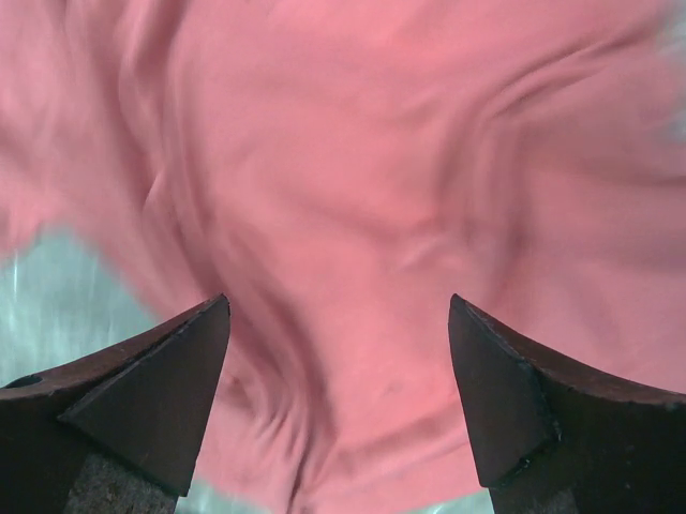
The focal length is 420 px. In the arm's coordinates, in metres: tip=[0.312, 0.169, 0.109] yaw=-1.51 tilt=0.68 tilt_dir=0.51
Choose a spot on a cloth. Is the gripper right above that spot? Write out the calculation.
Cloth: at (339, 165)
Spot straight below the gripper: (401, 242)
Offset right in the image ≈ -0.036 m
Offset up in the image ≈ 0.042 m
Image right, in the arm's axes = (cos(yaw), sin(yaw)) = (cos(-1.51), sin(-1.51)) = (0.061, -0.998)
Image up, in the arm's axes = (-sin(yaw), cos(yaw)) = (0.998, 0.061)
Move = offset right · image right + offset up · image up = -0.036 · (0.061, -0.998) + 0.042 · (0.998, 0.061) = (0.040, 0.038) m
Goal = tip + move = (0.312, 0.169) + (0.040, 0.038) = (0.352, 0.207) m
Distance to move = √(0.040² + 0.038²) = 0.055 m
Lined up (within 0.02 m)? 0.055 ≥ 0.02, so no
